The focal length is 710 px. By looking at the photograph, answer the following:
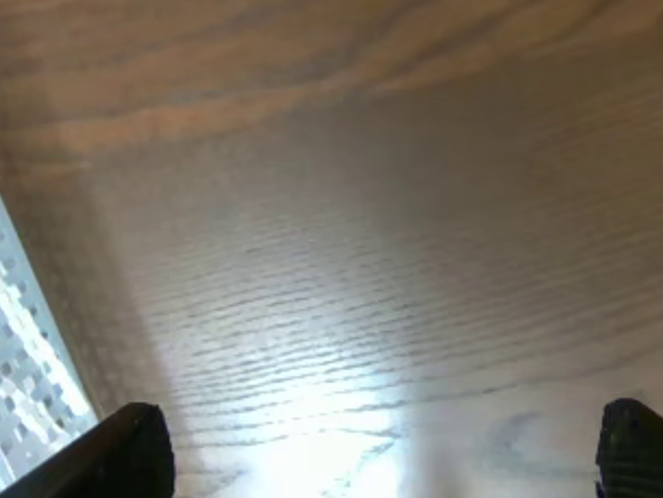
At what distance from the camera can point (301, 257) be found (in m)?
0.361

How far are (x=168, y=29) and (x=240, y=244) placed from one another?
0.111 meters

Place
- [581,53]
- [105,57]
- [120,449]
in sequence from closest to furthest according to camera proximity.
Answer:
1. [120,449]
2. [581,53]
3. [105,57]

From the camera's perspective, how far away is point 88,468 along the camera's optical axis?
75mm

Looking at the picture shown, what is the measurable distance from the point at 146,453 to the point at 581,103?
11.42 inches

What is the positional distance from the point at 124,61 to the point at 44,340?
14.7cm

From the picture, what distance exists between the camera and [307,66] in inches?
13.13

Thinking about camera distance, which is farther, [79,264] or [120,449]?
[79,264]

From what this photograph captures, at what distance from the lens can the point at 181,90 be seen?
34.3 centimetres

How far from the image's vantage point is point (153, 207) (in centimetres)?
36.1

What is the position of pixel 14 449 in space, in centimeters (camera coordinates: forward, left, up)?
(32.1, 13.7, -8.6)

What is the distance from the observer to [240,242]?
362 mm

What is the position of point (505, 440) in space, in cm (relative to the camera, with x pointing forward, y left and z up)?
(37.9, -9.3, -10.1)

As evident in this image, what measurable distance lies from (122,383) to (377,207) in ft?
0.552

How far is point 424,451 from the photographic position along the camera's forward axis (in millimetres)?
385

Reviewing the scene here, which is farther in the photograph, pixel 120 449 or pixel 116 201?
pixel 116 201

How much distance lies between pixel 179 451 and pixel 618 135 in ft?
0.932

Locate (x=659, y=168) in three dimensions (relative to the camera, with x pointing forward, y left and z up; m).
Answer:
(0.330, -0.159, 0.039)

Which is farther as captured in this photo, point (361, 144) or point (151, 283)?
point (151, 283)

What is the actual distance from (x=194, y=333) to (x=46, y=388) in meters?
0.075

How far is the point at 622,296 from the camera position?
1.148 feet

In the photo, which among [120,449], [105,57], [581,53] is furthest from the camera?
[105,57]

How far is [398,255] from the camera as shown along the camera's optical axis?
35.6 cm
